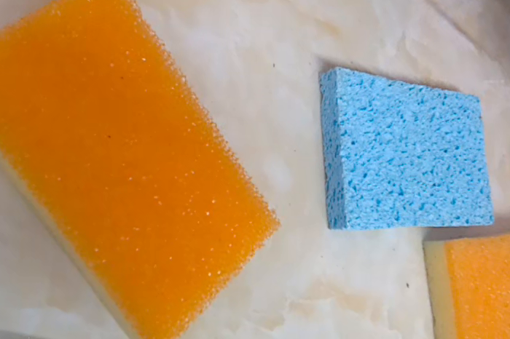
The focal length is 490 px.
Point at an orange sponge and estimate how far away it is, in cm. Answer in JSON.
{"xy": [71, 89], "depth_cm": 16.7}
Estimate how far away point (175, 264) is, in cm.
17.8
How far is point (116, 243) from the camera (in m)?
0.167
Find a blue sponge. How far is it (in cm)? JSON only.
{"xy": [401, 134], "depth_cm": 26.0}
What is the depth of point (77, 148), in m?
0.165
